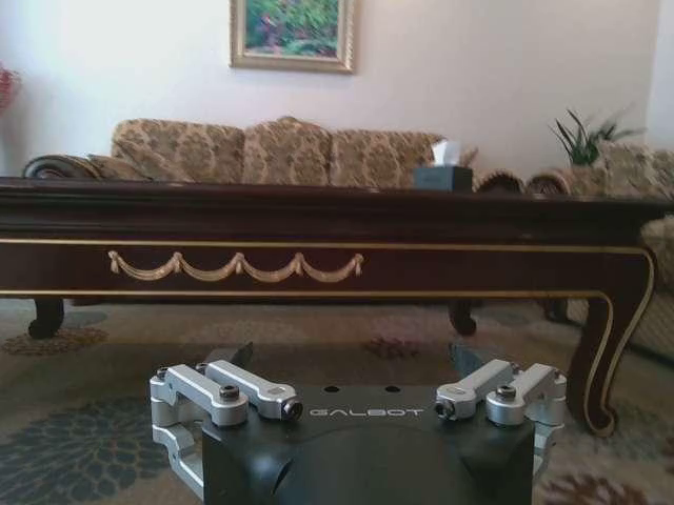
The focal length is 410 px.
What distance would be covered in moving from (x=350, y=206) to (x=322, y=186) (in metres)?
0.058

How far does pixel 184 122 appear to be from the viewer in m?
2.334

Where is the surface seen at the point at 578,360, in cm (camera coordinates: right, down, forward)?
(51.1, 21.7, 84.0)

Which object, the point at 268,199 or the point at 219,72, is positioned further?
the point at 219,72

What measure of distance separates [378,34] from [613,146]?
1.621m

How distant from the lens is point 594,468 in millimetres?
727

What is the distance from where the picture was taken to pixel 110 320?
1548mm

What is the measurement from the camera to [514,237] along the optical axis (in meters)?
0.751

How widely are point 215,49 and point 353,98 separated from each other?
901 mm

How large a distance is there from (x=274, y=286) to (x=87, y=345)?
0.888 m

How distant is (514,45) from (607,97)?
0.751 meters

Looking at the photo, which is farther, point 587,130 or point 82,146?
point 587,130

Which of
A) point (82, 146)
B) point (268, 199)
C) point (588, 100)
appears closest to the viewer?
point (268, 199)

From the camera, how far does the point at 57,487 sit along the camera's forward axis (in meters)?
0.650

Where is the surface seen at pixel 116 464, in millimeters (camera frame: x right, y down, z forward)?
(-373, 364, 707)

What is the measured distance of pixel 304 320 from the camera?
1.632 m

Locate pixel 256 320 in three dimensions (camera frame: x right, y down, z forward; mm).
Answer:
(-294, 255, 1617)

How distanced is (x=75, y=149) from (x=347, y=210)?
246.9cm

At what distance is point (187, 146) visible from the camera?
228.4 centimetres

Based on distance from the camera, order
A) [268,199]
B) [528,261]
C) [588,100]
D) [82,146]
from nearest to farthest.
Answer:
[268,199]
[528,261]
[82,146]
[588,100]

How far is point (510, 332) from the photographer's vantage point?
1.525m

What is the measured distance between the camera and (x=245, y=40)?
2523 mm

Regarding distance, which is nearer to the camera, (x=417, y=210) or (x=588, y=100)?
(x=417, y=210)
